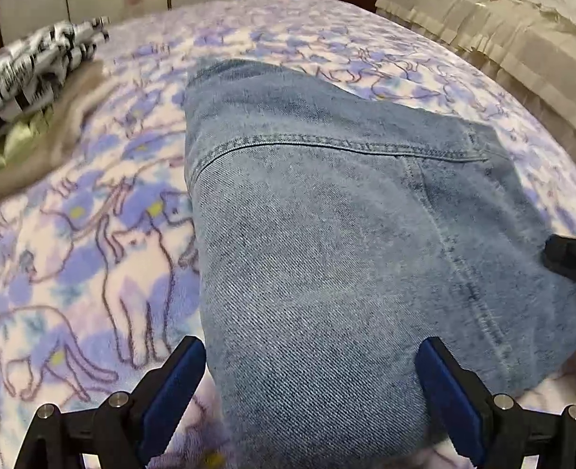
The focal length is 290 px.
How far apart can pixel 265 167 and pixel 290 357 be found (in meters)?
0.100

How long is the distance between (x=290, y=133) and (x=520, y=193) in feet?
0.667

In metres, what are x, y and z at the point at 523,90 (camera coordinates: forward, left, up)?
(0.688, -0.819, 0.548)

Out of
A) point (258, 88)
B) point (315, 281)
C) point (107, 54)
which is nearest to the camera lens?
point (315, 281)

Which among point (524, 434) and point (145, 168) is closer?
point (524, 434)

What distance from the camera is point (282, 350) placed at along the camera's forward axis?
9.8 cm

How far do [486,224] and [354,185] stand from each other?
11.2cm

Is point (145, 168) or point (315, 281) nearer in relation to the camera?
point (315, 281)

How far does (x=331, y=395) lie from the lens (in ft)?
0.291

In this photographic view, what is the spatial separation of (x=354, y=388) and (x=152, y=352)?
0.373 ft

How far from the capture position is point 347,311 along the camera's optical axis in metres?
0.113

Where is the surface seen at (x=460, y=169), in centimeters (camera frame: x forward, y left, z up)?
(20.7, -14.1, 5.7)

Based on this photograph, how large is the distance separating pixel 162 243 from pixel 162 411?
0.446ft

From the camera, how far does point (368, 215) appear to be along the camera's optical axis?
0.158m

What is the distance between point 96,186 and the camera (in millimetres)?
220

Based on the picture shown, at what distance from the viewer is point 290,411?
85 mm

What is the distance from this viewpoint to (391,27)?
2.037 ft

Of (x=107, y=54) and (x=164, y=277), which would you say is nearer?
(x=164, y=277)

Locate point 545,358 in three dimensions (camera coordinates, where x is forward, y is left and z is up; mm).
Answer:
(112, -156, -72)

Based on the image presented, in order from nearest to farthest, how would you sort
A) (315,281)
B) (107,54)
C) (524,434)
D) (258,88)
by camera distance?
(524,434)
(315,281)
(258,88)
(107,54)

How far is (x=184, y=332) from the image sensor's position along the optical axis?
0.497 ft

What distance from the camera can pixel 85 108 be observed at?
304mm

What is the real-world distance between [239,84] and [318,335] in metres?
0.209
